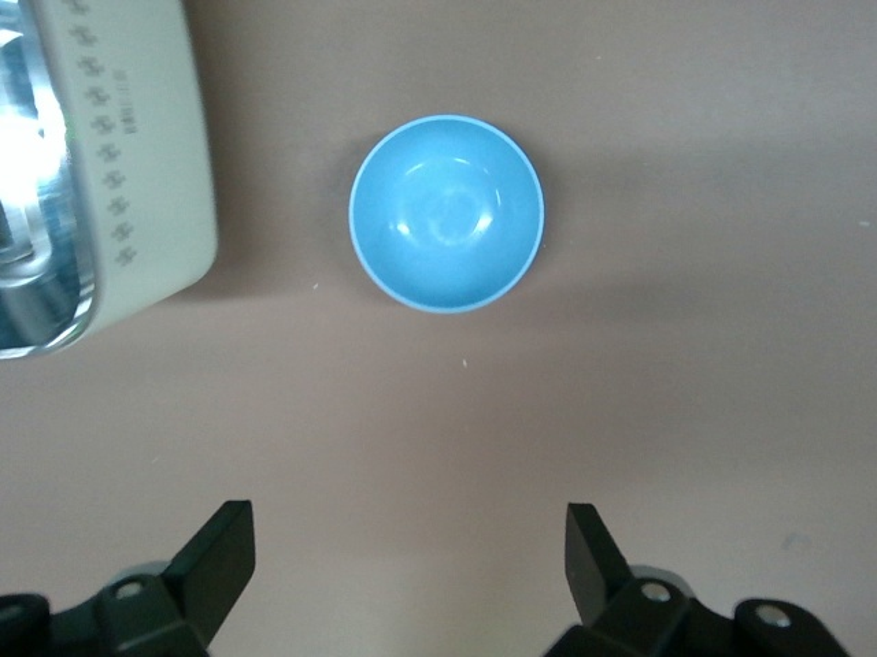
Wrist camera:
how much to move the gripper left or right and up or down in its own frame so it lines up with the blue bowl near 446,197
right by 1.2 cm / up by 14.4 cm
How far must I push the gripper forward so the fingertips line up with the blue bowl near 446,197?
about 25.1 cm
